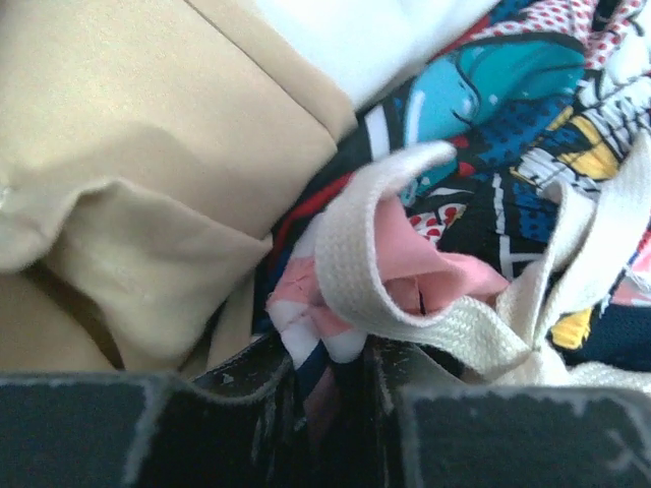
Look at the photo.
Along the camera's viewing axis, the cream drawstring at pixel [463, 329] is 11 centimetres out.
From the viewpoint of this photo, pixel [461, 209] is 13 centimetres away.
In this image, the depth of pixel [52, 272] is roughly 11 centimetres.
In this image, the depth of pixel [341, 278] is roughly 10 centimetres.
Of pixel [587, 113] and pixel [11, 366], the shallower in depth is pixel [11, 366].
